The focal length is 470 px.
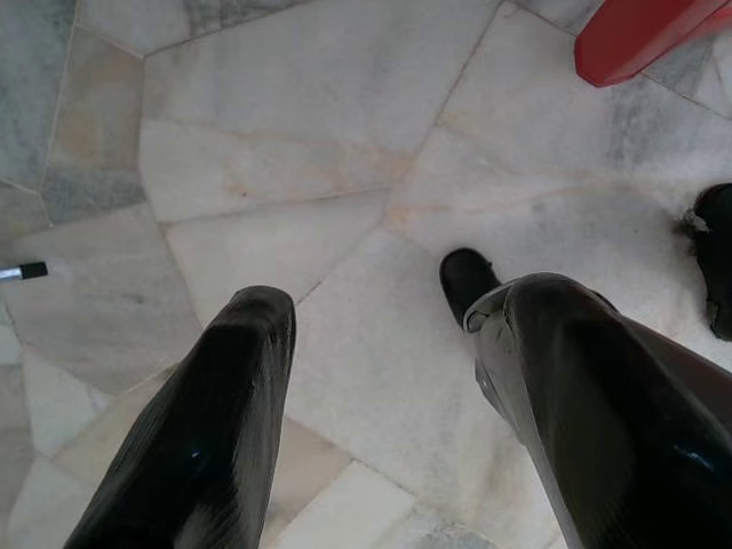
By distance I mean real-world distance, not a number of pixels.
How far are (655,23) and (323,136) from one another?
38.2 cm

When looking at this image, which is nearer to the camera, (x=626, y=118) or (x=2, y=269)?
(x=626, y=118)

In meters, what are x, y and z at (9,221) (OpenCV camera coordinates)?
(-0.542, -0.080, 0.694)

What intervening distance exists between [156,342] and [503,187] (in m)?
0.54

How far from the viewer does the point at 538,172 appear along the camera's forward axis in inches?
23.81

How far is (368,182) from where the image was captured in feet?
2.04

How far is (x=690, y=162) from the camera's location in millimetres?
587

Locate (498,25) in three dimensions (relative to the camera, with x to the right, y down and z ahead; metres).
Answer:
(0.159, -0.314, 0.586)

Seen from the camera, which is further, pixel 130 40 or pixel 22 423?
pixel 22 423

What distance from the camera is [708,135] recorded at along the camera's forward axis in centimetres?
58.1

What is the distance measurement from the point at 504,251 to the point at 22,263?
0.71 meters

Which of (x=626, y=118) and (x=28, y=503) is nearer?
(x=626, y=118)

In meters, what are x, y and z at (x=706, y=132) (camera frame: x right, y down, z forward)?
(0.416, -0.178, 0.581)

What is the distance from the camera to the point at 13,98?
664 mm

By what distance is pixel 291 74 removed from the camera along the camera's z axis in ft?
2.02

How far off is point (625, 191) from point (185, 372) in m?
0.65

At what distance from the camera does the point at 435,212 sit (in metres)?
0.62

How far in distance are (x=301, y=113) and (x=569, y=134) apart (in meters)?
0.35

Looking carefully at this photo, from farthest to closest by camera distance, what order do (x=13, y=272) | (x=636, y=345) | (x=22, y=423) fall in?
(x=22, y=423) → (x=13, y=272) → (x=636, y=345)

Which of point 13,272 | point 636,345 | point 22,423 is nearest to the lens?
point 636,345

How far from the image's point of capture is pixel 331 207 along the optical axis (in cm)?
63.2

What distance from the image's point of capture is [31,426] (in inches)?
29.58

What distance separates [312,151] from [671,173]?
46.2 centimetres
